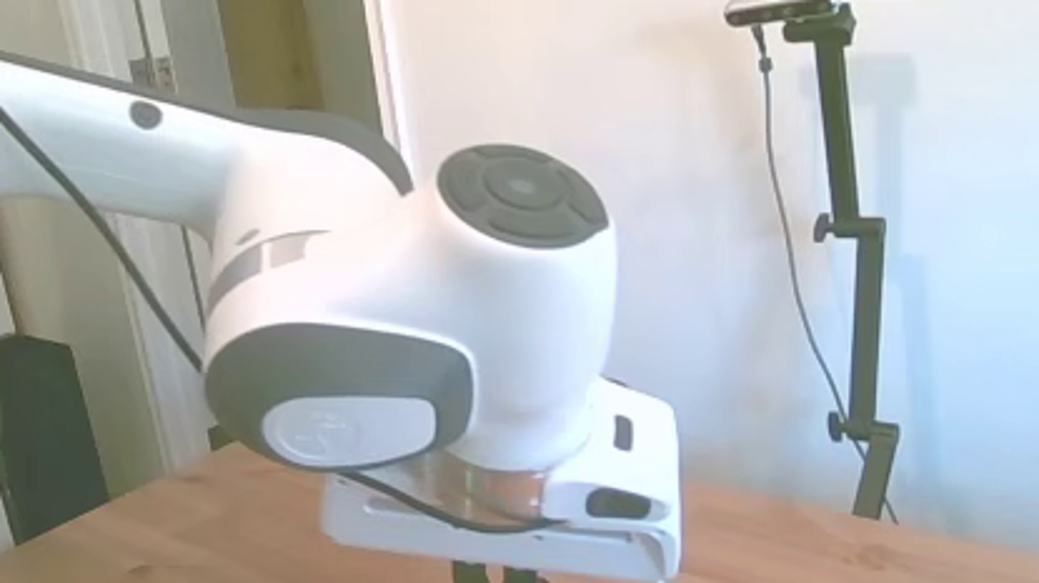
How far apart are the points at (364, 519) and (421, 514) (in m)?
0.033
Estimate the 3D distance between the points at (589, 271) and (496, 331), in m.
0.044
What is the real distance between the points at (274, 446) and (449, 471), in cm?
9.7
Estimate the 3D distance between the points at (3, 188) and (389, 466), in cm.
22.6
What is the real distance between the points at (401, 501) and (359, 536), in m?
0.041
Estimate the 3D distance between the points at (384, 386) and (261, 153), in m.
0.144
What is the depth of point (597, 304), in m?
0.401
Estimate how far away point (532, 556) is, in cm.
53.7
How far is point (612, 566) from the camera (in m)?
0.534
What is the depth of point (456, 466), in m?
0.461
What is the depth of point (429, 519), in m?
0.527
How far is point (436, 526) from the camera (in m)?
0.531
